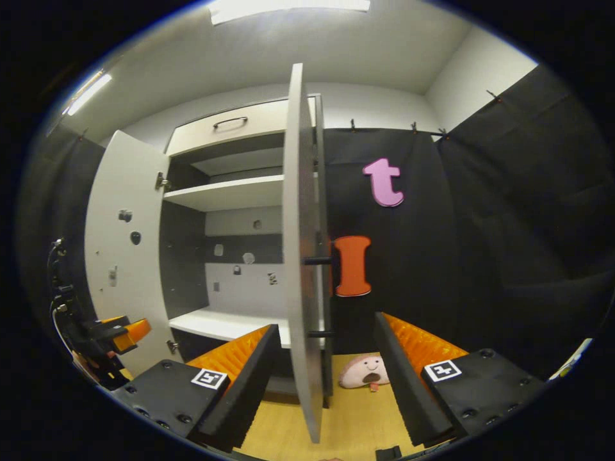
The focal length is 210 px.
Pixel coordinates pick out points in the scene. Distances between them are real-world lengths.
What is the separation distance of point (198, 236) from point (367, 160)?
826 mm

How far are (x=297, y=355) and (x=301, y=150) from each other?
25.3 cm

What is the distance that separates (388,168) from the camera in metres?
0.844

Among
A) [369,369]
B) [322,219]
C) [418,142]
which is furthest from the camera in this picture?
[418,142]

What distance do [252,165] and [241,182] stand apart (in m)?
0.265

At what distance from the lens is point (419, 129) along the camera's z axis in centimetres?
86.9

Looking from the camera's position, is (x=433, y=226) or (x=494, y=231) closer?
(x=494, y=231)

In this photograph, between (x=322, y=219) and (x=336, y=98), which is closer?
(x=322, y=219)

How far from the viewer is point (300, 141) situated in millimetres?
215

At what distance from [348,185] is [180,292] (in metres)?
0.824

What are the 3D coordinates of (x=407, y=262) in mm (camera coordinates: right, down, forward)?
(407, 150, 757)

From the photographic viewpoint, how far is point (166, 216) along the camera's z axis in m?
0.539

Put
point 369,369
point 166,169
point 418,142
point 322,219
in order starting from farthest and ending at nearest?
point 418,142, point 369,369, point 166,169, point 322,219

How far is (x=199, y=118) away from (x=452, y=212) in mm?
1094

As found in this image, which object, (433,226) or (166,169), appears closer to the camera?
(166,169)

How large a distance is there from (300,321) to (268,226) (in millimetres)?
592

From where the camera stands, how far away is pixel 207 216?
2.576 feet

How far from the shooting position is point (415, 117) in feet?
4.038

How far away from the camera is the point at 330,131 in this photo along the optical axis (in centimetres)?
96.4

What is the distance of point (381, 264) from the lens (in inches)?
30.88

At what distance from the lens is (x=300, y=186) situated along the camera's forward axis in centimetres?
20.9

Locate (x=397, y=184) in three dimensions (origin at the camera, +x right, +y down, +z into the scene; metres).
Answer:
(0.399, -0.239, 0.828)

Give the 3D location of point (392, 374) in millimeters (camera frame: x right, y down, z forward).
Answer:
(45, 89, 77)
